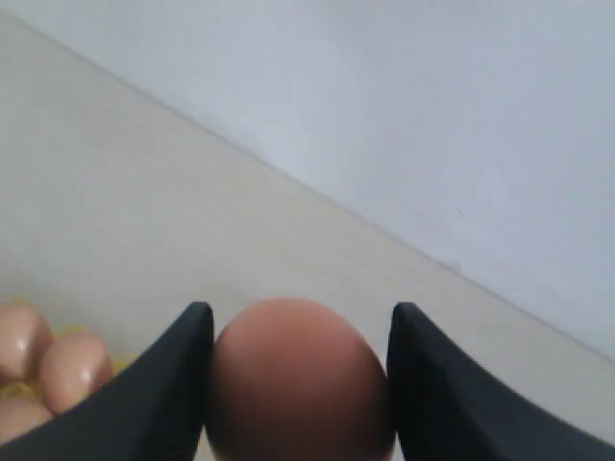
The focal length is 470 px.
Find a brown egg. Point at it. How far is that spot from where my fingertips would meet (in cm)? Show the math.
Where the fingertips would meet: pixel (303, 336), depth ≈ 12.0 cm
Brown egg: pixel (298, 388), depth ≈ 9.0 cm
Forward = object depth - fingertip depth = 9.0 - 12.0 = -3.0 cm
Right of the fingertips ≈ -0.1 cm
Down from the fingertips ≈ 0.2 cm
Total distance = sqrt(forward^2 + right^2 + down^2) = sqrt((-3.0)^2 + (-0.1)^2 + 0.2^2) = 3.0 cm
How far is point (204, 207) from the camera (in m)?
0.49
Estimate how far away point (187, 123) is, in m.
0.58
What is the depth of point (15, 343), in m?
0.29
